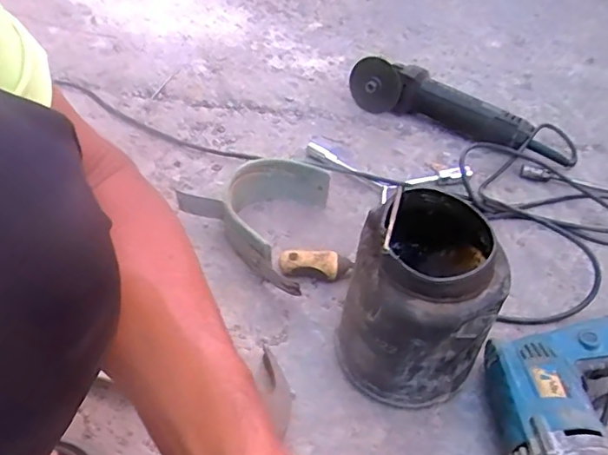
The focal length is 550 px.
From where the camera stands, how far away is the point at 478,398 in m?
0.551

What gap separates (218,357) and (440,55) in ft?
3.435

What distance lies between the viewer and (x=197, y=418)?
0.262 m

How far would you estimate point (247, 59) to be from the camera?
1070mm

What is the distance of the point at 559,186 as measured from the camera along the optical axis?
0.825 m

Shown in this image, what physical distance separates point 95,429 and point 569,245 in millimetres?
596

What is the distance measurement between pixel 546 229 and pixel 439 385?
33.6cm

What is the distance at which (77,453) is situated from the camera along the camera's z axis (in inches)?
18.12

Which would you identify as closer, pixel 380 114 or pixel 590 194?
pixel 590 194

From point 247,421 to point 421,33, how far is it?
44.50 inches

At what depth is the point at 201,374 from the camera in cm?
27.5

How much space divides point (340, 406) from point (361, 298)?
0.384 feet

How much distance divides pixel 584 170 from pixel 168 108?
672mm

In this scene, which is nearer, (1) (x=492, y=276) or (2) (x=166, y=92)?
(1) (x=492, y=276)

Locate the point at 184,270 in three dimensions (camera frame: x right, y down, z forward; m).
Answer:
(-0.069, 0.025, 0.320)

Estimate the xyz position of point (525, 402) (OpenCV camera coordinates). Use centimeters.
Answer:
(19.4, 15.3, 48.5)

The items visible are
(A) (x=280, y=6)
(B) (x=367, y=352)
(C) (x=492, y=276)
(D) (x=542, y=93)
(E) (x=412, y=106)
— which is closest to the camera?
(C) (x=492, y=276)

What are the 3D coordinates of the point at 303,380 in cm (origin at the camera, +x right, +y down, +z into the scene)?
(0.0, 15.3, 55.5)

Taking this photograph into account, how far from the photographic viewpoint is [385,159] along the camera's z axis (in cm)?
84.1

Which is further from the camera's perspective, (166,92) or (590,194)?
(166,92)

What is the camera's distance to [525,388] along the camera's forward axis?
0.495 m

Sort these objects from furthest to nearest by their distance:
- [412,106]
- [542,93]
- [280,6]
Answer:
[280,6]
[542,93]
[412,106]

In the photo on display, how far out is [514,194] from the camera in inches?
31.45
